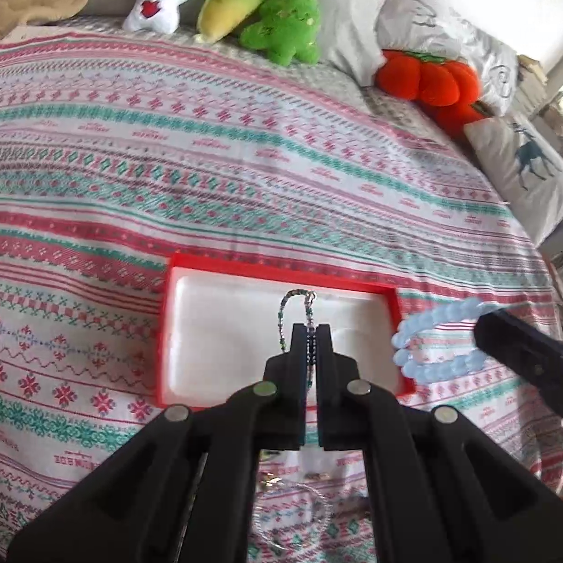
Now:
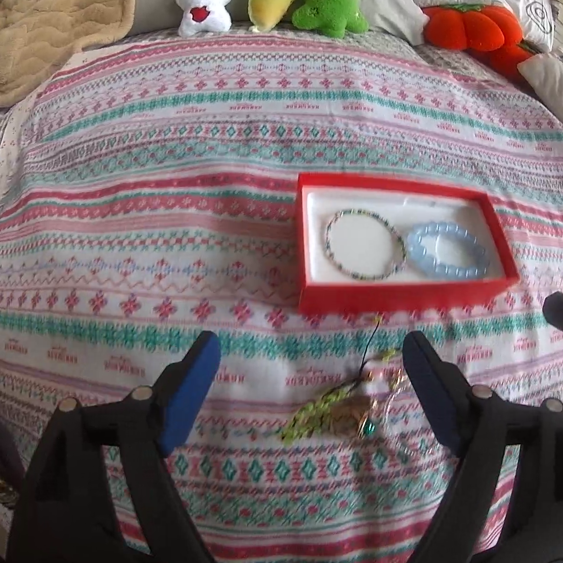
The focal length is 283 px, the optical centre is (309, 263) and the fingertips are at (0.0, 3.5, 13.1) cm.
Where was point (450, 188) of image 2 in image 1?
[354, 279]
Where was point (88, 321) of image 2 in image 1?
out of view
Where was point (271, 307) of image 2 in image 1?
[134, 397]
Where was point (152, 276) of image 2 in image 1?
[17, 344]
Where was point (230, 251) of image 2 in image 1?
[92, 328]
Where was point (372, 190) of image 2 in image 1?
[259, 278]
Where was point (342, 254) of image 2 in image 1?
[213, 356]
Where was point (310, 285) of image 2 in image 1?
[167, 396]
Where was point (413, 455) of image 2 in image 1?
[287, 549]
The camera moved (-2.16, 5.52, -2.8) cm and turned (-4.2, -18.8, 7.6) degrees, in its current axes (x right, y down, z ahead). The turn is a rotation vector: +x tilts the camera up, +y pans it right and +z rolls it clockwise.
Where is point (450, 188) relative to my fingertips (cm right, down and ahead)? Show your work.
Match in image 1: (354, 279)
Lens distortion: too large to triangulate
Depth by eye ≈ 21.9 cm
Right of the camera ≈ 12.3 cm
Down from the camera ≈ -6.5 cm
Offset = (right, down, depth) - fingertips = (12.3, -6.5, 21.9) - (0.0, 3.5, 13.1) = (12.3, -10.0, 8.8) cm
Would the fingertips close on that exact spot? no
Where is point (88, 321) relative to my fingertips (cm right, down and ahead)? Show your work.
Match in image 1: out of view, so can't triangulate
Depth by eye ≈ 15.9 cm
Right of the camera ≈ -16.4 cm
Down from the camera ≈ 4.3 cm
Offset = (right, down, depth) - fingertips = (-16.4, 4.3, 15.9) - (0.0, 3.5, 13.1) = (-16.4, 0.8, 2.8) cm
Would the fingertips close on that exact spot? no
